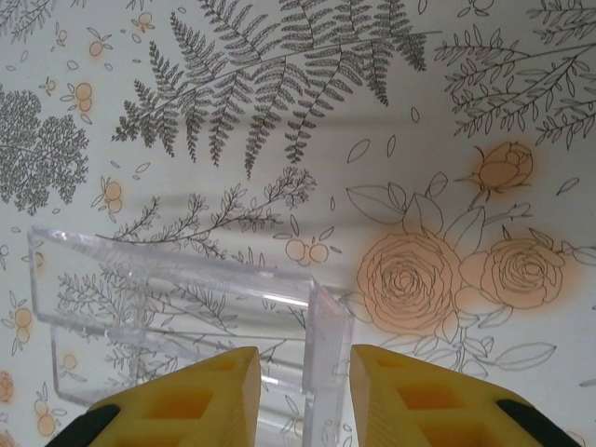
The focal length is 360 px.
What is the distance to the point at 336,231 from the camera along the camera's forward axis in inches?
6.08

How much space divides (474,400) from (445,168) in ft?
0.33

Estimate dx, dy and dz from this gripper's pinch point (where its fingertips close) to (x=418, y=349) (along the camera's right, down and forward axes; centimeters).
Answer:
(4.5, 1.5, 5.0)

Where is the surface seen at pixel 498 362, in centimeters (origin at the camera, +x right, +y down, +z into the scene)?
(7.4, 5.2, 13.5)

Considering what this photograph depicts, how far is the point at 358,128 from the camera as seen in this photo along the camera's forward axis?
0.501ft

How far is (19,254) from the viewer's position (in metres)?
0.21

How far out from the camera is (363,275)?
0.494 ft

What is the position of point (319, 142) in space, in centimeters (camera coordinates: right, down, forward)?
(0.8, -3.5, 15.8)

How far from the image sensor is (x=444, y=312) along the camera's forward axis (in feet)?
0.46

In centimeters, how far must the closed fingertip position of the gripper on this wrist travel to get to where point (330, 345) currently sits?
6.3

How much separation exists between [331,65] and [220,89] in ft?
0.18

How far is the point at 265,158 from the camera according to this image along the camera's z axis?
165 millimetres

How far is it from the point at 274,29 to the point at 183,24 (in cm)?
5.0

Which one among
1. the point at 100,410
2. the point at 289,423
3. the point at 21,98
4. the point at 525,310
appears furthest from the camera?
the point at 21,98

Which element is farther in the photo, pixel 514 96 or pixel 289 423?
pixel 289 423

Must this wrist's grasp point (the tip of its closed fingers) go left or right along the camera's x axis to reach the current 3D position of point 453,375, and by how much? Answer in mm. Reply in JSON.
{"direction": "right", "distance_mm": 29}

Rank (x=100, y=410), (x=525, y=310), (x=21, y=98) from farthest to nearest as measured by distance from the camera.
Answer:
1. (x=21, y=98)
2. (x=525, y=310)
3. (x=100, y=410)

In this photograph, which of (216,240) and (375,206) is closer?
(375,206)

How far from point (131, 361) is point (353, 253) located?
0.13 m

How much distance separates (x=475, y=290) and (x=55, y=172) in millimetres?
222

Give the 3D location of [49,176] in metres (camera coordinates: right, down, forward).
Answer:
(-0.142, -0.026, 0.204)

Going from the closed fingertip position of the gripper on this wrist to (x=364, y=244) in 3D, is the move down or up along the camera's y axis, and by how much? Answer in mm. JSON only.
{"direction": "up", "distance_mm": 27}

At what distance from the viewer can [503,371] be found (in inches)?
5.29

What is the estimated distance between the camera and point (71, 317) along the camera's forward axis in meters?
0.20

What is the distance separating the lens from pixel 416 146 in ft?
0.48

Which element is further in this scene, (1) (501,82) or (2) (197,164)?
(2) (197,164)

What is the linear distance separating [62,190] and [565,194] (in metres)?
0.24
